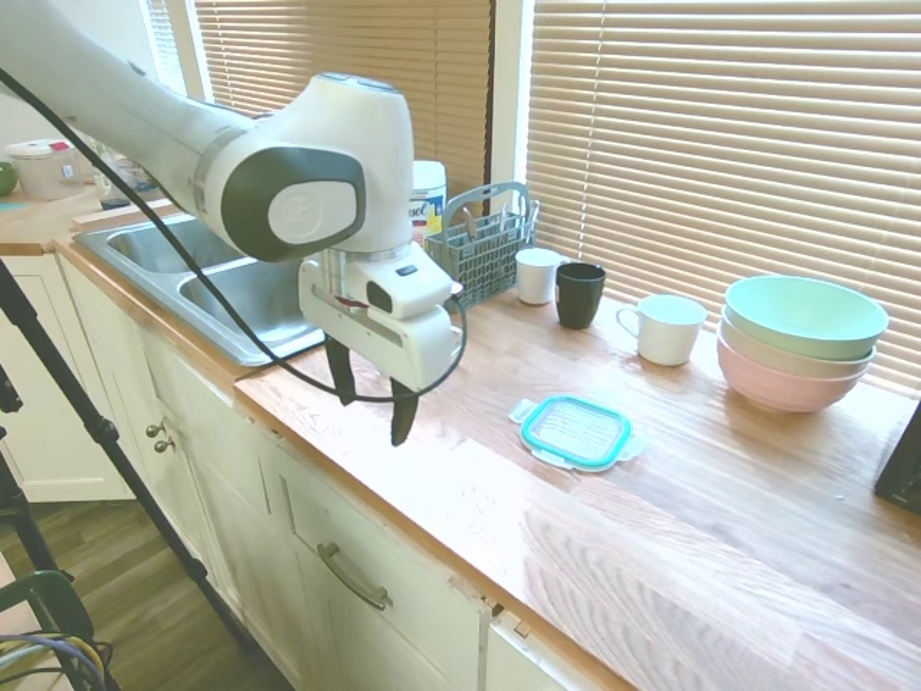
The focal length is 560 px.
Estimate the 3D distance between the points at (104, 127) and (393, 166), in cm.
20.6
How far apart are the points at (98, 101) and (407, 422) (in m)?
0.373
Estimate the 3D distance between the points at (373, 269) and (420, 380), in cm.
10.7
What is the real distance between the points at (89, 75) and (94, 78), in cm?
0.3
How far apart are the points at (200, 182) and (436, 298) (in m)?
0.199
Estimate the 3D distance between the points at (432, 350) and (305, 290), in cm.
18.1
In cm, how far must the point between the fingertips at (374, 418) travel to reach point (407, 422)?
5.6
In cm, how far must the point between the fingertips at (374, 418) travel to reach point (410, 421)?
5.6
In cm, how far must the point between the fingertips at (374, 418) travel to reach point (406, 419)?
6.0
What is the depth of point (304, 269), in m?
0.577
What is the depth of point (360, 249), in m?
0.473
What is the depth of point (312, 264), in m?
0.564
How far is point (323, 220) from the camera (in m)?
0.411
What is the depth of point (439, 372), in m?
0.506
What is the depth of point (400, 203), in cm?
47.0
